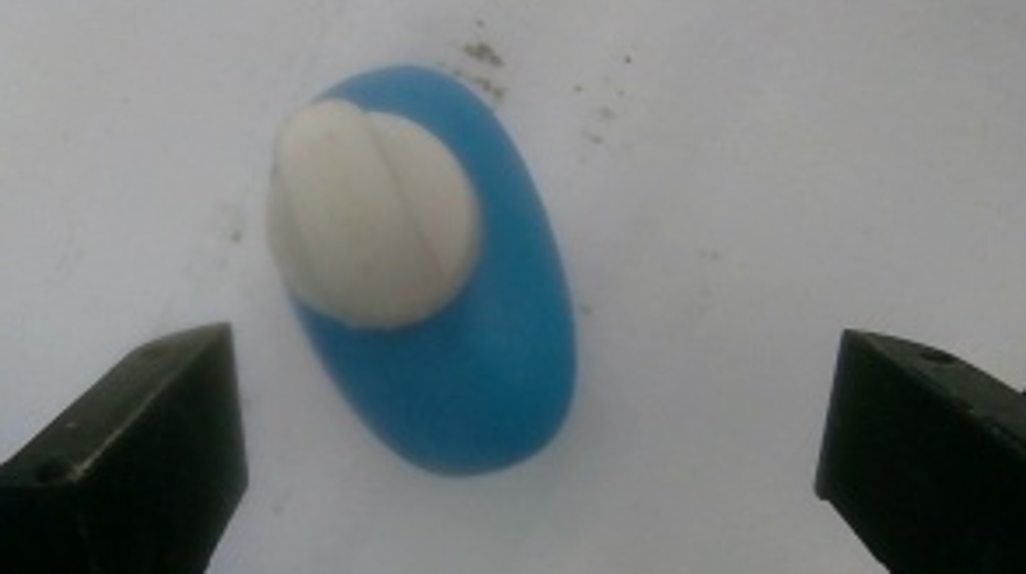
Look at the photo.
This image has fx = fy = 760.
- Measure the width of the matt white cap from the image. (in centimetres) Tell me briefly.
- Probably around 3.2 cm.
- Is the blue bottle nearer the camera than the matt white cap, or is it the reverse? Tell me briefly.
- The matt white cap.
